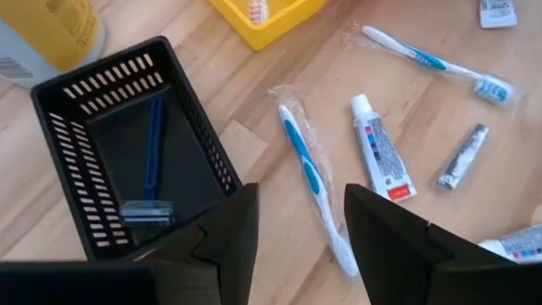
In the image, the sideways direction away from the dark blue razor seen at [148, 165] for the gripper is right.
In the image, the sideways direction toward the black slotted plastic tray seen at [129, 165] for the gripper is left.
